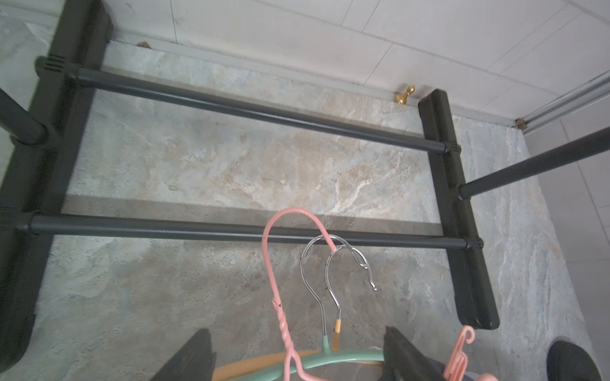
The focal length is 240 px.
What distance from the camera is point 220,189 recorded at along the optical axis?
0.30 metres

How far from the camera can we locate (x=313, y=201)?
0.33m

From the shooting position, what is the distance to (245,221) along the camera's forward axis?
0.969 feet

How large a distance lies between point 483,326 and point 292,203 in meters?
0.31

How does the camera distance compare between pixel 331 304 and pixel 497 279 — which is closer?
pixel 331 304

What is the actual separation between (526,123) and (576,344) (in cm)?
43.5

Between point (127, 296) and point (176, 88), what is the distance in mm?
219

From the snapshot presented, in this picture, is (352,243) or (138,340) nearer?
(138,340)

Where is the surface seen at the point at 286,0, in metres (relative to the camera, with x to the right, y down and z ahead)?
(-0.024, -0.234, 0.324)

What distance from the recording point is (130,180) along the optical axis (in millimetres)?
266

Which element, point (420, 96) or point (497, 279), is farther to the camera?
point (420, 96)

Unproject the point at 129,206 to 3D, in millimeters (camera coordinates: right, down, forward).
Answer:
(-192, 16, 258)

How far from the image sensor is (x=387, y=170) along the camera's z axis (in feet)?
1.29

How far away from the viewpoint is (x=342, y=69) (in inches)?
16.74

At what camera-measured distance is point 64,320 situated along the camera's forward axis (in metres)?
0.21

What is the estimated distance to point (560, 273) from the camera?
0.47 meters

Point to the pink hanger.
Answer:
[279, 310]

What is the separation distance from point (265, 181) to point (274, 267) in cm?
10.4
